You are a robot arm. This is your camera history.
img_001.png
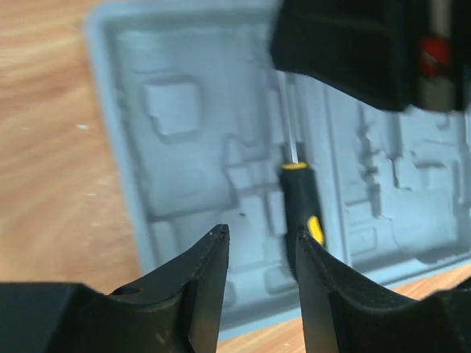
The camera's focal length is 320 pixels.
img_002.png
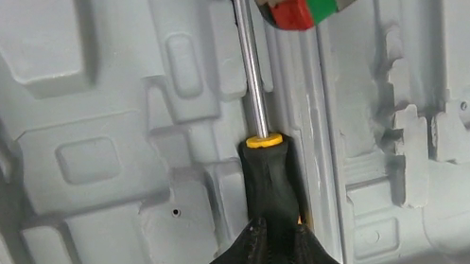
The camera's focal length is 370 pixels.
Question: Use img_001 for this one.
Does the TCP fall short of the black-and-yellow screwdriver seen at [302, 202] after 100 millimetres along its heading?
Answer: nope

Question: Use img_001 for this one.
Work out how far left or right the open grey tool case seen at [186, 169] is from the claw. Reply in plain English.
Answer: Should be 48 millimetres to the left.

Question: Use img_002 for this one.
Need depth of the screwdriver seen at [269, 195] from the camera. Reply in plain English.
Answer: That's 141 millimetres.

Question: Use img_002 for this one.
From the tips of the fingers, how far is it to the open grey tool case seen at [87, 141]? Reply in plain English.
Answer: I estimate 80 millimetres.

